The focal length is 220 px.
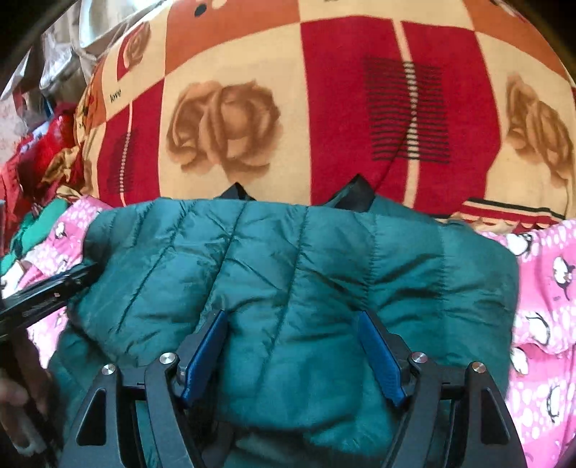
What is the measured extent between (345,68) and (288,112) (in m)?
0.097

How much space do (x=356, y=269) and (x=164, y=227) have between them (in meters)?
0.150

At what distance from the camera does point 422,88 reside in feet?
0.582

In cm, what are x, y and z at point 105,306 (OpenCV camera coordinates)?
(-12.5, 3.5, 10.9)

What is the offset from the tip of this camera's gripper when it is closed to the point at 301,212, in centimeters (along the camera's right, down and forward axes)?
(0.7, -6.8, 3.1)

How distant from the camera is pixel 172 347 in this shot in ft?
0.305

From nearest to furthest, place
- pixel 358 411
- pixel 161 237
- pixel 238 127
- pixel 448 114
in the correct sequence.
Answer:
pixel 358 411, pixel 161 237, pixel 448 114, pixel 238 127

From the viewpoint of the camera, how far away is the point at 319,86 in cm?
21.3

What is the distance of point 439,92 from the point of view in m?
0.172

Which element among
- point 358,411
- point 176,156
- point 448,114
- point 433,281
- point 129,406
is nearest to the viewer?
point 129,406

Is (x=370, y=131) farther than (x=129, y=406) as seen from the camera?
Yes

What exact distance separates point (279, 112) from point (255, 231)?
0.616ft

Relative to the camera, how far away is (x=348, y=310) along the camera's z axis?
0.117 metres

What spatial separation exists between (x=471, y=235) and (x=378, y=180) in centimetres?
13.1

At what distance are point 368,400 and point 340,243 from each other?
9.5cm

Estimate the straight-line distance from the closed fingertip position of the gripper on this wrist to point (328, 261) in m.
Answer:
0.040

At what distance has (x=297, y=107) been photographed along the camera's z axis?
9.08 inches

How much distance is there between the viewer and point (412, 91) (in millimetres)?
184

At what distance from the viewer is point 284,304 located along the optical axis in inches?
4.57

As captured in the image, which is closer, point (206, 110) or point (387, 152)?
point (387, 152)

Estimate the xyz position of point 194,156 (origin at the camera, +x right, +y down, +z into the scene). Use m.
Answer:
(-0.145, -0.150, 0.291)

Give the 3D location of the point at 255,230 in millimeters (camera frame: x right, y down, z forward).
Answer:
(-24, -16, 149)

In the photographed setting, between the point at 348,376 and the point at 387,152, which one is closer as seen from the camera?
the point at 348,376

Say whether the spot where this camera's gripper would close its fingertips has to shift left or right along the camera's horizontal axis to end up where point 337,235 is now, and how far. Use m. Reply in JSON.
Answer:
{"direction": "right", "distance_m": 0.030}

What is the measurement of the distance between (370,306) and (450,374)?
0.064m

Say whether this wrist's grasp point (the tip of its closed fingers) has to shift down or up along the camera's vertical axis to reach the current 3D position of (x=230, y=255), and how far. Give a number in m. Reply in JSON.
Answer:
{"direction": "up", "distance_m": 0.036}

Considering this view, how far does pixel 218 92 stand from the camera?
24.6 cm
